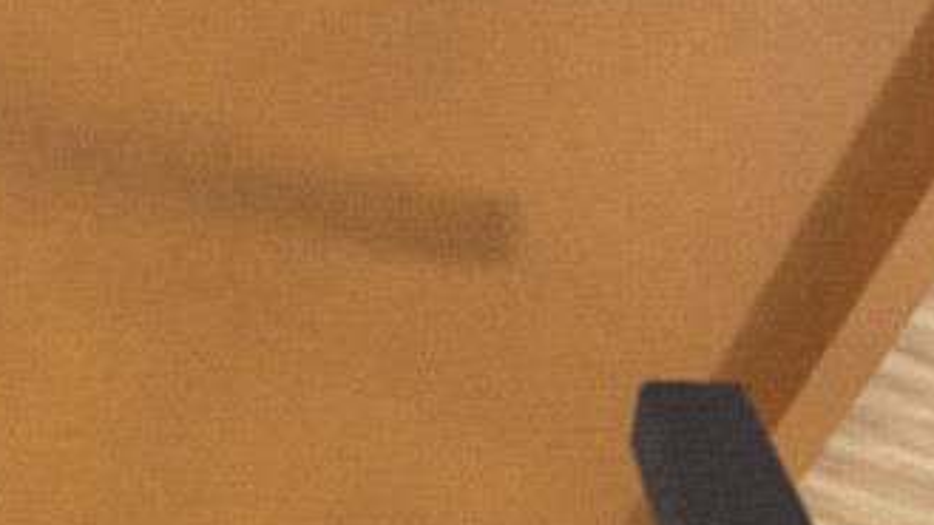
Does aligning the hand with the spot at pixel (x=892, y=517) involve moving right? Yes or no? yes
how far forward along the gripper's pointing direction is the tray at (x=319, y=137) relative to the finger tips approximately 3 cm
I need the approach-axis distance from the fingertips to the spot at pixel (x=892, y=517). approximately 3 cm
